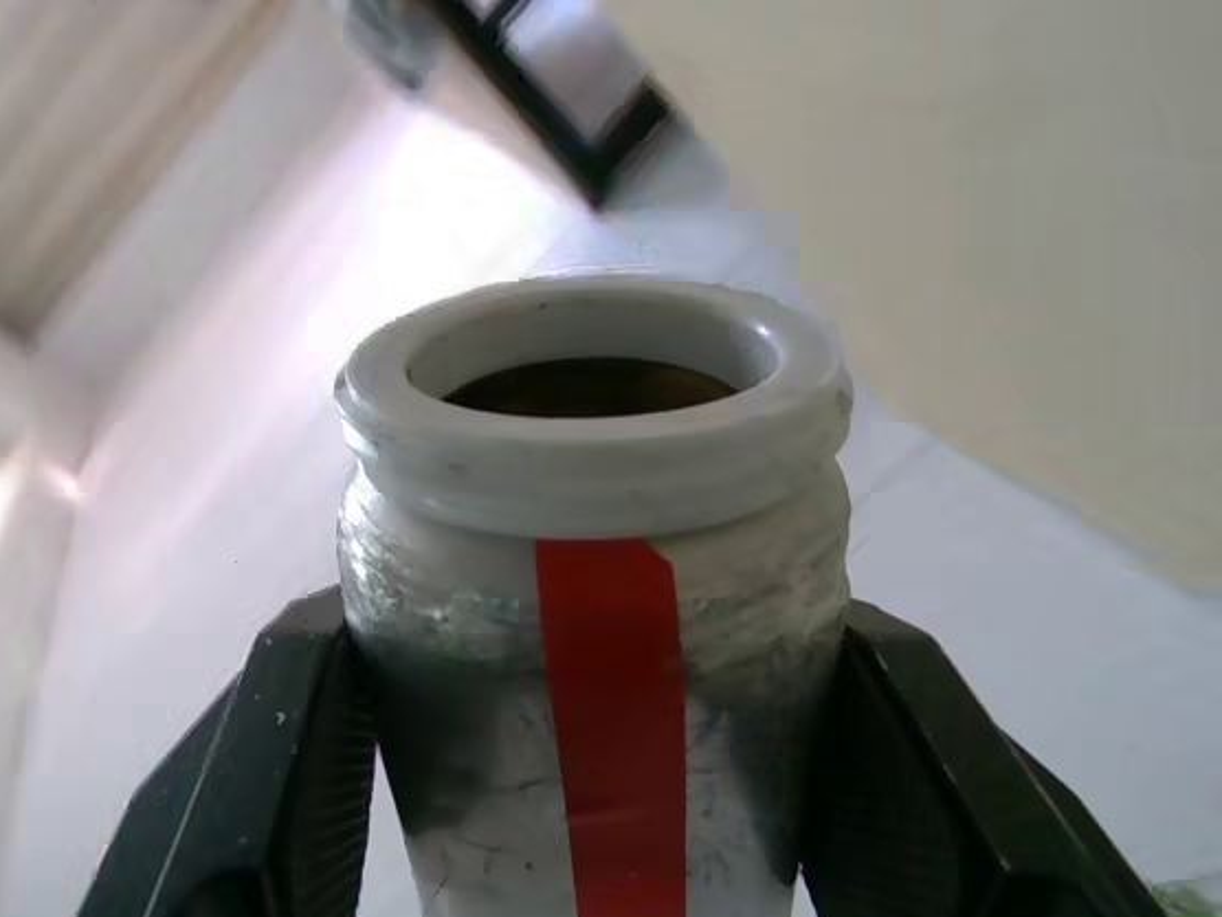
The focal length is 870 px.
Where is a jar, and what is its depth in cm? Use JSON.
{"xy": [594, 517], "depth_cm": 6.2}
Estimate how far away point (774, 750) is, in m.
0.073
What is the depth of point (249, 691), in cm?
7.2
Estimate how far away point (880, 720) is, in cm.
7.0
